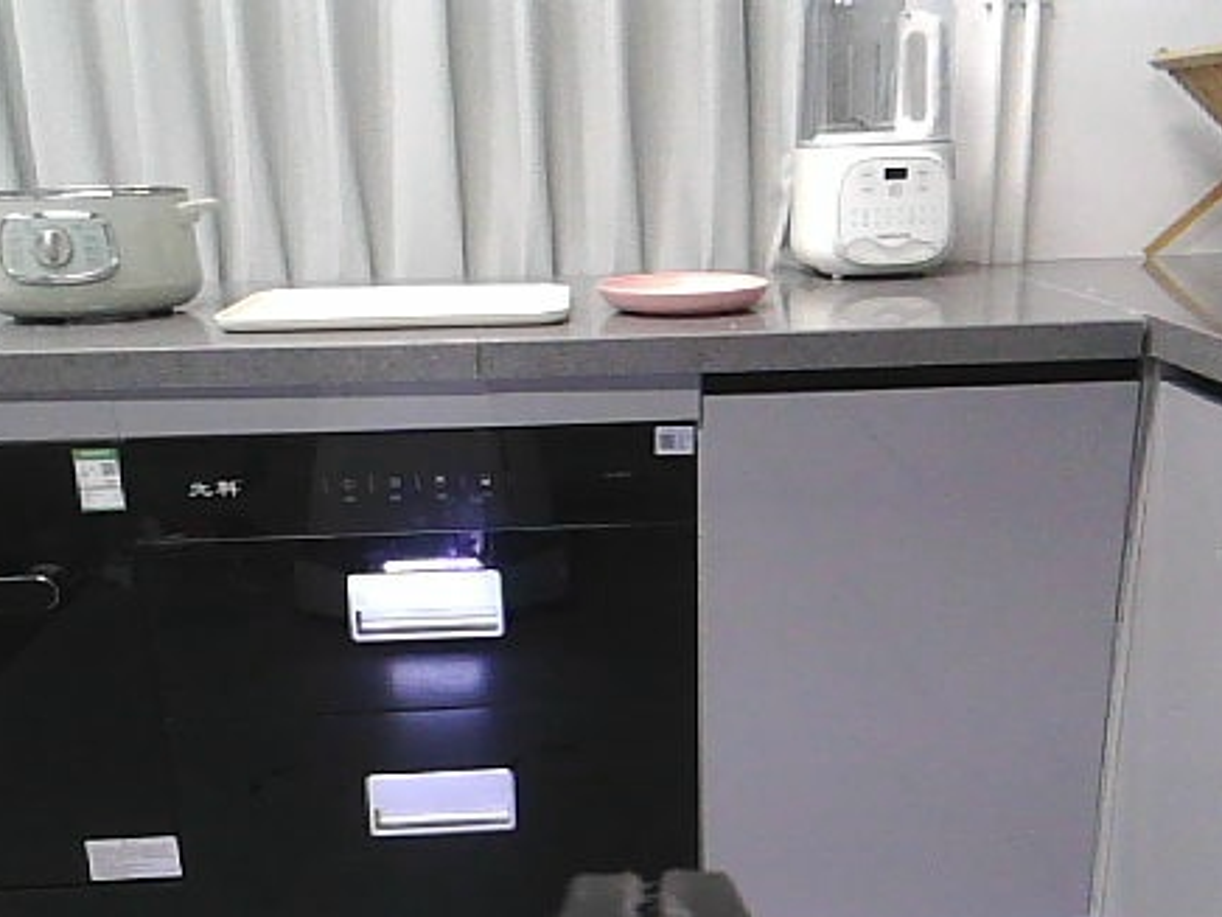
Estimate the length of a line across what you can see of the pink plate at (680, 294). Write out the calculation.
True size ~ 18.0 cm
Edge pixels: (601, 294), (763, 294)
Size in the image = 763 - 601 = 162 px
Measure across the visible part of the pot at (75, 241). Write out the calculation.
True size ~ 14.0 cm
Edge pixels: (75, 186), (75, 318)
Size in the image = 318 - 186 = 132 px
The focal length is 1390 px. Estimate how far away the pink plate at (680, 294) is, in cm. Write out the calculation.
Depth = focal length * true size / size in the image = 1390 * 18.0 / 162 = 154.4 cm
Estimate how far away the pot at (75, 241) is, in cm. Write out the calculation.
Depth = focal length * true size / size in the image = 1390 * 14.0 / 132 = 147.4 cm
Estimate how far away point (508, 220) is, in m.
1.973
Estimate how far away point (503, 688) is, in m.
1.531
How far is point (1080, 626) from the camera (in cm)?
154.0
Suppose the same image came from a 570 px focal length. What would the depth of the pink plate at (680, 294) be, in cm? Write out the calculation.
Depth = focal length * true size / size in the image = 570 * 18.0 / 162 = 63.3 cm
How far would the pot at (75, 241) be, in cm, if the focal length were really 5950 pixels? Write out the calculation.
Depth = focal length * true size / size in the image = 5950 * 14.0 / 132 = 631.1 cm
